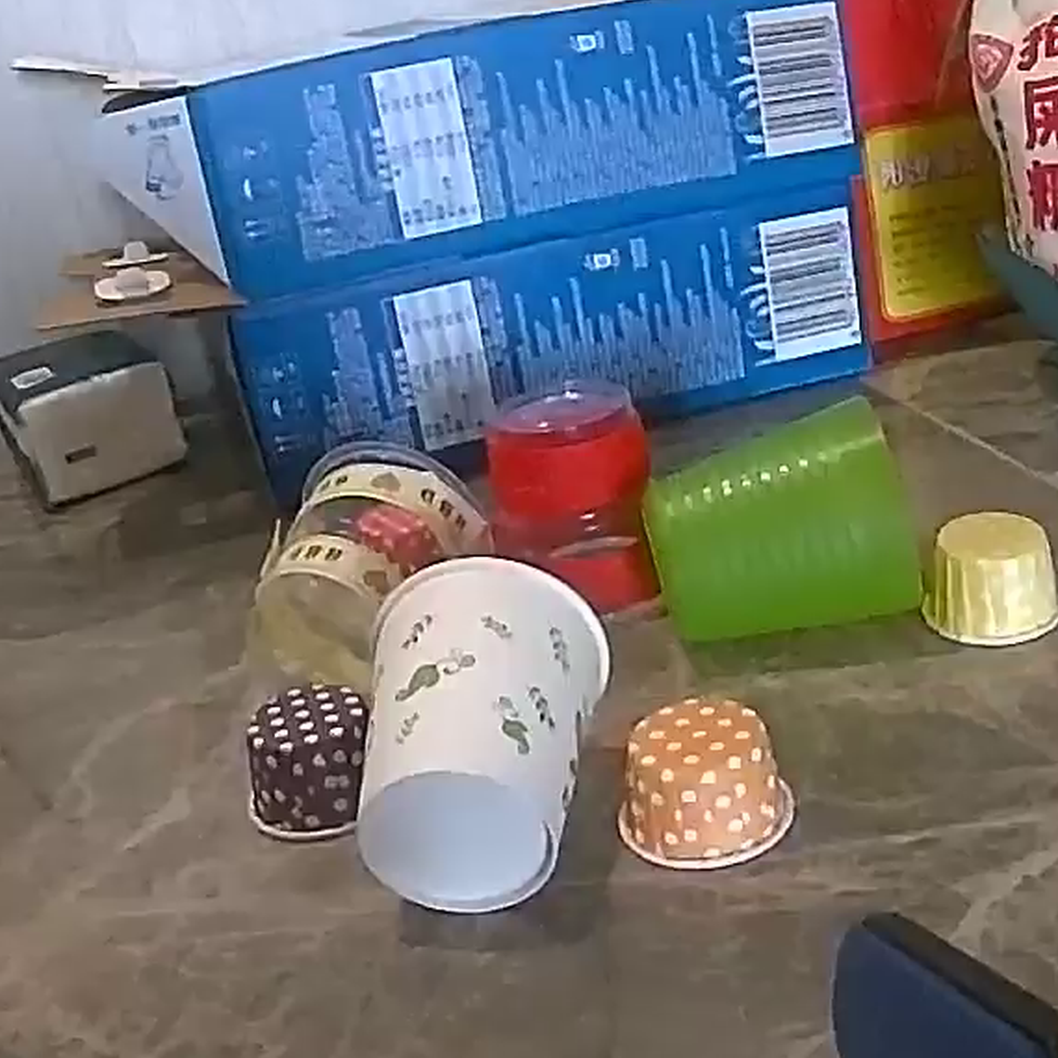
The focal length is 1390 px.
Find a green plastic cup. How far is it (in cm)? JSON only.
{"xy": [789, 526], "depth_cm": 43.3}
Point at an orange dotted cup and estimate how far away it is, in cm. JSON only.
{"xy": [708, 795], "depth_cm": 35.8}
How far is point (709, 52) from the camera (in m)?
0.601
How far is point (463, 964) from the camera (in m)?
0.350
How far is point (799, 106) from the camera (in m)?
0.618
